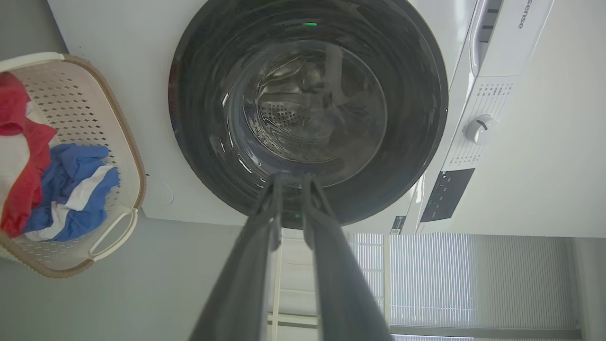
Tell me the distance from the viewpoint to point column 512, row 53. (in centimetres) Round it. Answer in a sentence.

It's 38 cm away.

Depth estimate for point column 105, row 228, please. (in centimetres) Round it. Tell me briefly.

Maybe 41 cm.

please estimate depth for point column 280, row 43
(in centimetres) Round it. Tell me briefly.

About 39 cm.

Point column 216, row 145 — depth, in centimetres? Round it. Tell me briefly.

Around 47 cm.

